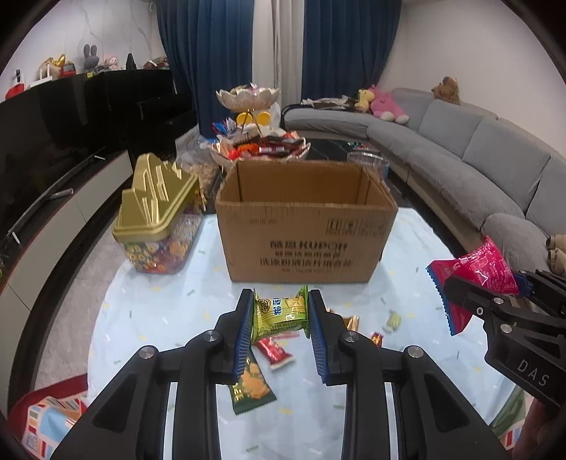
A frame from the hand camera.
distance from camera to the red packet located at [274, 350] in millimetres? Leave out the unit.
249
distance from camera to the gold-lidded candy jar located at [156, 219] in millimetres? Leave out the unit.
304
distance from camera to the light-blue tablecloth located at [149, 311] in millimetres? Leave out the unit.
296
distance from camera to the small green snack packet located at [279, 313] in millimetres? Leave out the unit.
112
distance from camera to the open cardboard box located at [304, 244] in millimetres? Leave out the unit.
289
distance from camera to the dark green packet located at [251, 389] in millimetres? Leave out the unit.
213
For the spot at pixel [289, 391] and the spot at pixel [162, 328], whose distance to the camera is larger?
spot at pixel [162, 328]
